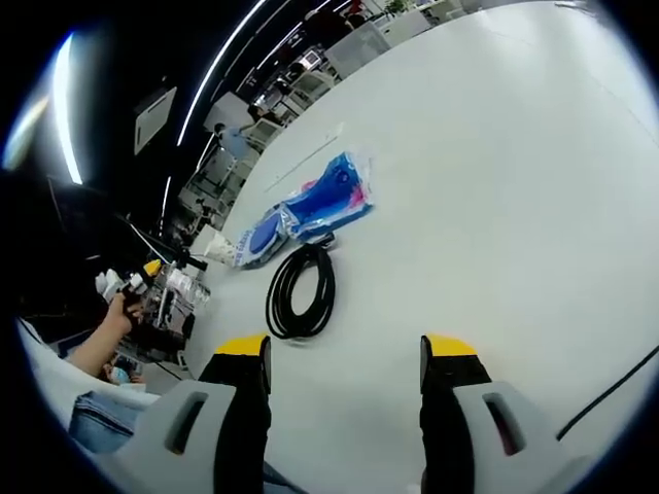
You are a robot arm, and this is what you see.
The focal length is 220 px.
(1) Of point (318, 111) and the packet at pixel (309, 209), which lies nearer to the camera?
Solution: The packet at pixel (309, 209)
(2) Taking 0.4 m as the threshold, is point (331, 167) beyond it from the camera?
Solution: No
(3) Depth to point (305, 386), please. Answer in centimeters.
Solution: ~17.3 cm
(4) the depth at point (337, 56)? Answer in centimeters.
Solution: ~111.6 cm
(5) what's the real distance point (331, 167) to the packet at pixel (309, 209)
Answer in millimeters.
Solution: ~72 mm
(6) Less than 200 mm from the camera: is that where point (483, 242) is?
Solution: Yes
